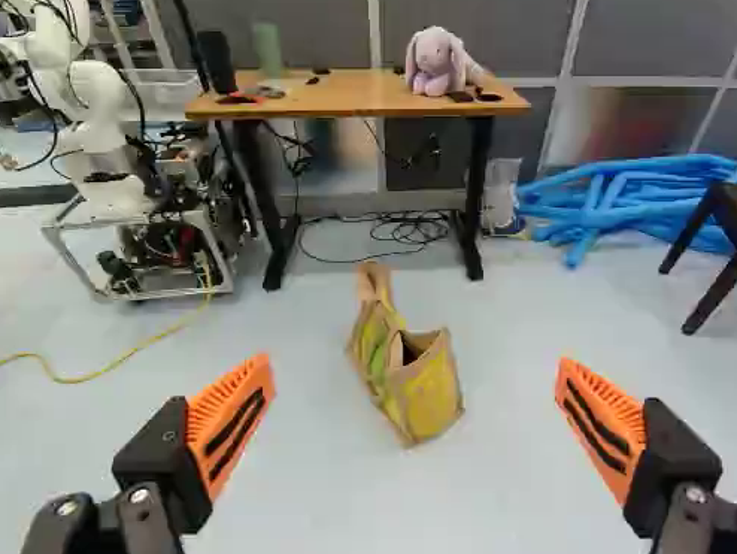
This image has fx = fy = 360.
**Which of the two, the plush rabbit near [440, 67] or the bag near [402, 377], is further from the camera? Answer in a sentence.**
Of the two, the plush rabbit near [440, 67] and the bag near [402, 377], the farther is the plush rabbit.

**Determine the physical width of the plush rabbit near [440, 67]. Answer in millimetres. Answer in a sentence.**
From the image, the width of the plush rabbit near [440, 67] is estimated at 211 mm.

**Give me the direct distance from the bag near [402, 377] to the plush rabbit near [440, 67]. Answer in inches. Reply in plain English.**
Straight-line distance, the bag near [402, 377] to the plush rabbit near [440, 67]: 38 in.

